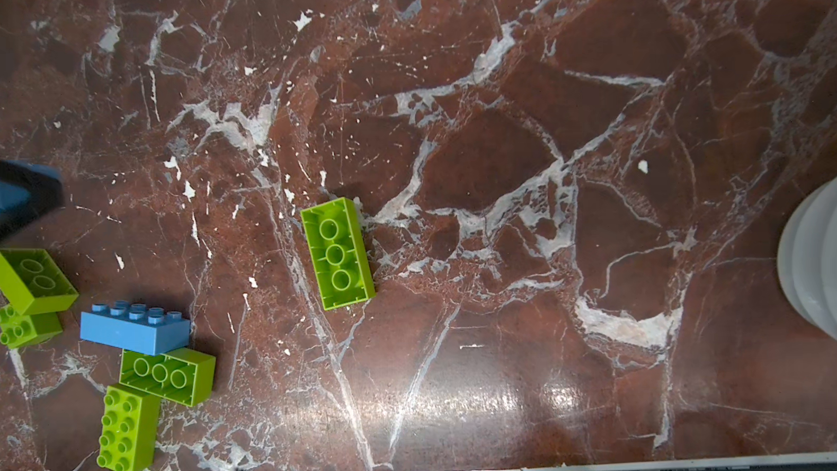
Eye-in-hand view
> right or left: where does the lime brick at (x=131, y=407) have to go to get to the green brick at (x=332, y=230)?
right
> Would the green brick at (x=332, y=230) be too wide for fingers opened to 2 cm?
Yes
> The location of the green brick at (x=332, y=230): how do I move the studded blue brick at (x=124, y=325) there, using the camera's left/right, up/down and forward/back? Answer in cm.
15 right, 6 up and 1 back
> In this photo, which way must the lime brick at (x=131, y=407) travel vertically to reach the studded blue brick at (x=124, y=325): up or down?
up
